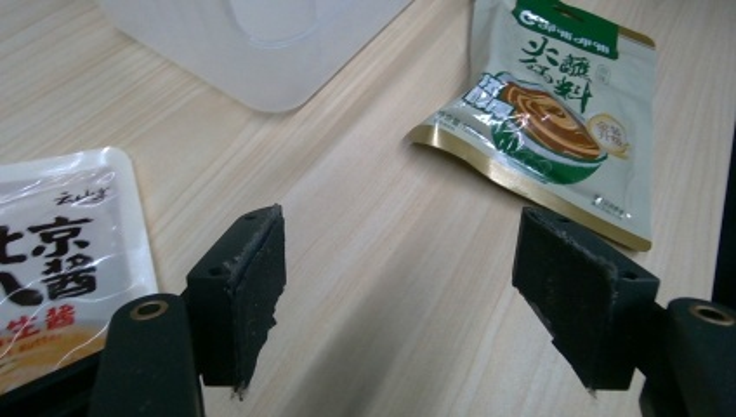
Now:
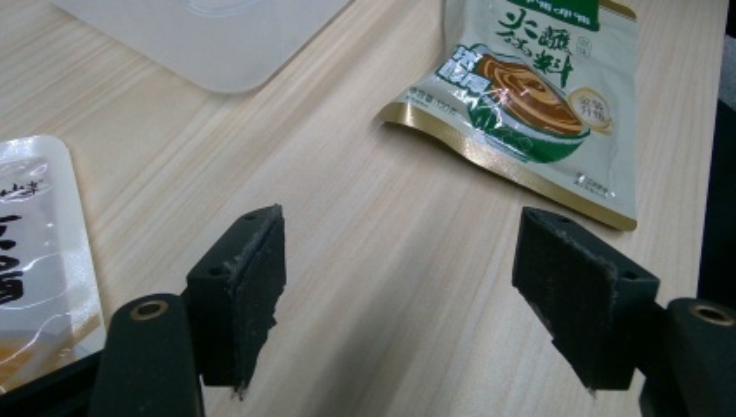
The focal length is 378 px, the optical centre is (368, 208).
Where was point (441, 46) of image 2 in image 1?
[467, 71]
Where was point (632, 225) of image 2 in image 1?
[647, 245]
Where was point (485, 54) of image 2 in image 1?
[509, 82]
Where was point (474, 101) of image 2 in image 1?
[498, 125]
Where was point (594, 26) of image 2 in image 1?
[613, 55]
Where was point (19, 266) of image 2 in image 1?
[93, 263]
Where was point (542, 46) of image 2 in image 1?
[563, 73]
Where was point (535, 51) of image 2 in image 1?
[556, 77]
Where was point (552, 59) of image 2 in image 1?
[572, 86]
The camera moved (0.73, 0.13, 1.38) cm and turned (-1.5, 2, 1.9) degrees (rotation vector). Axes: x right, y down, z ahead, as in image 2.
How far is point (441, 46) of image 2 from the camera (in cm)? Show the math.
Same point in image 1: (467, 71)
Lens distortion: small
With the camera's turn undone = (467, 71) rotated by (1.5, -2, -1.9) degrees = (449, 58)
Shift in y = 58 − 46 = 12 px
Pixels from centre = 58 − 208 = -150 px
Depth = (focal length × move down − pixels from centre × move ahead) ÷ shift = (378 × 0.13 − (-150) × 1.38) ÷ 12 = (49.14 − (-207)) ÷ 12 = 256.14 ÷ 12 = 21.3 cm
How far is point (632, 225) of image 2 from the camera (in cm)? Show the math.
Same point in image 1: (647, 245)
Lens distortion: small
With the camera's turn undone = (647, 245) rotated by (1.5, -2, -1.9) degrees = (628, 225)
Shift in x = 628 − 632 = -4 px, too small to triangulate
Depth ≈ 16.6 cm
